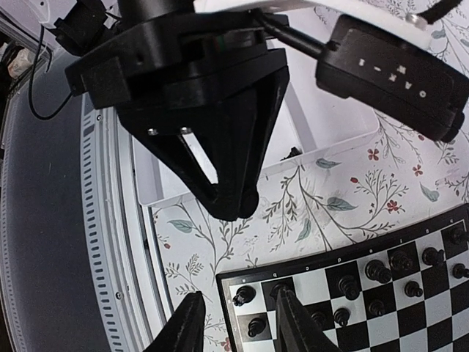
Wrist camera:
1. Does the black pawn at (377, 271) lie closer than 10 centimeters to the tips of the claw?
no
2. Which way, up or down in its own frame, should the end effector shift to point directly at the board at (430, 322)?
down
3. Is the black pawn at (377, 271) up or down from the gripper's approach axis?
down
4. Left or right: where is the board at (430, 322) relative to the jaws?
right
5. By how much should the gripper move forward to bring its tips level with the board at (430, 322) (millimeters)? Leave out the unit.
24
